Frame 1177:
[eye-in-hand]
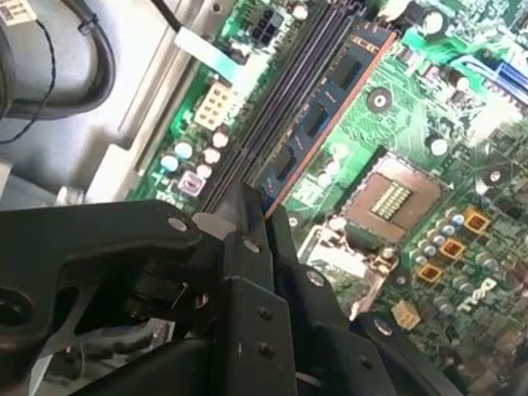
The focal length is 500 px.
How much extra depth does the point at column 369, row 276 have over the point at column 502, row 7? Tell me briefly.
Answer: Around 5.1 centimeters deeper.
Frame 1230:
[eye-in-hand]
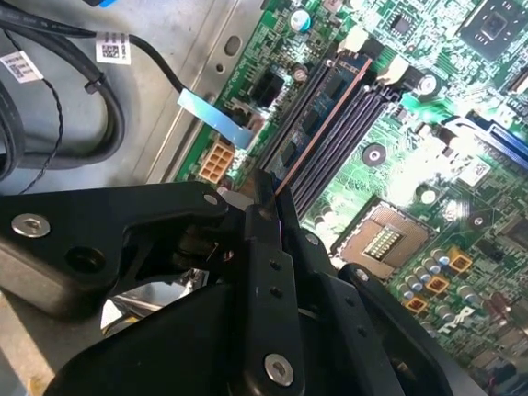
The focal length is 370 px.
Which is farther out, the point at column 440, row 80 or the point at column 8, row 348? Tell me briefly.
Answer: Probably the point at column 440, row 80.
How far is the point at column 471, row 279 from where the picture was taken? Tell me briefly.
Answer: About 22.1 centimeters from the camera.
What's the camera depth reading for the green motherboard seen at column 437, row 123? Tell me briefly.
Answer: Around 17.6 centimeters.
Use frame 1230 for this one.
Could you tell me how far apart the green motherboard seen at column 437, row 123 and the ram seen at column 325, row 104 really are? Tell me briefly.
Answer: About 5.7 centimeters, straight-line.
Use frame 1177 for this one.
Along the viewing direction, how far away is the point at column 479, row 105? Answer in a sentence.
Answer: Its depth is about 24.3 centimeters.
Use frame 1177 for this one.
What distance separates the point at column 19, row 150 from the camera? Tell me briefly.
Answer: Estimated at 25.3 centimeters.
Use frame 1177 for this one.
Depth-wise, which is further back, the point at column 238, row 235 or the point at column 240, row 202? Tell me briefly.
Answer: The point at column 240, row 202, I'd say.
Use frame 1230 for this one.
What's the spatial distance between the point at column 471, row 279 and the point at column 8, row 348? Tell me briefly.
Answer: Around 23.4 centimeters, point to point.
